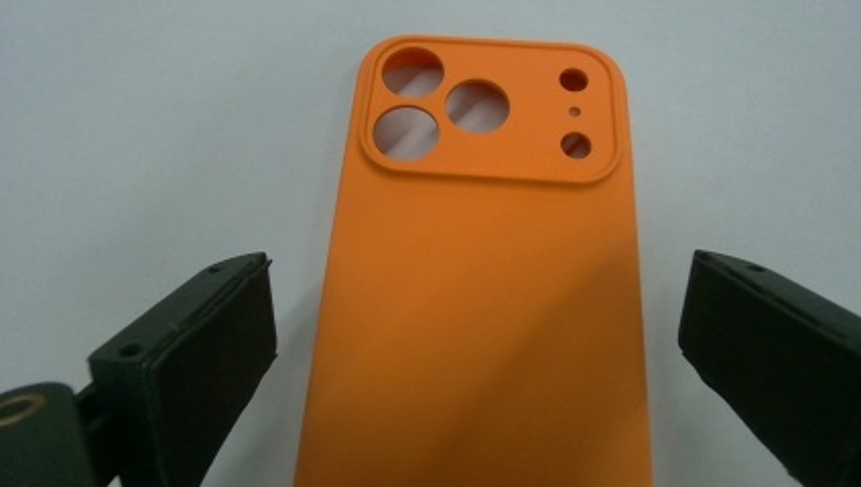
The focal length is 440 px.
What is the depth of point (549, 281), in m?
0.104
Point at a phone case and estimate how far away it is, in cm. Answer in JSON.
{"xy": [476, 390], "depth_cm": 9.7}
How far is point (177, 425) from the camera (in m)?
0.060
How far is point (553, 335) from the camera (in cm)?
10.0
